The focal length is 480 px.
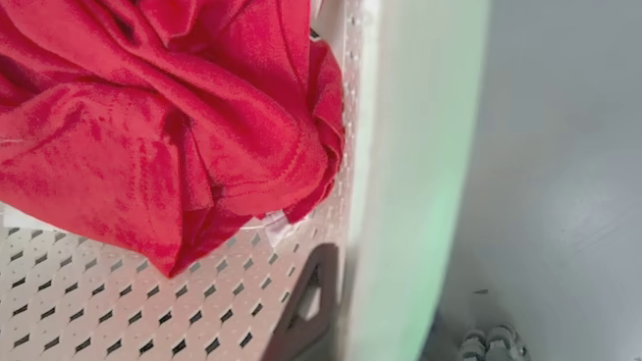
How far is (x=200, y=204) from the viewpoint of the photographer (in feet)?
0.617

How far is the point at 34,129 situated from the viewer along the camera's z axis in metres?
0.170

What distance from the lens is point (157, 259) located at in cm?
19.8

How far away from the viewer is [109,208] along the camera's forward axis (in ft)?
0.596

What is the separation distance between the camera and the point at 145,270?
0.675 feet

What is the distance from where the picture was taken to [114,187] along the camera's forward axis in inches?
7.02

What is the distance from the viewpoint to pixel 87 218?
0.182 meters

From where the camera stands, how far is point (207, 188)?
186 mm
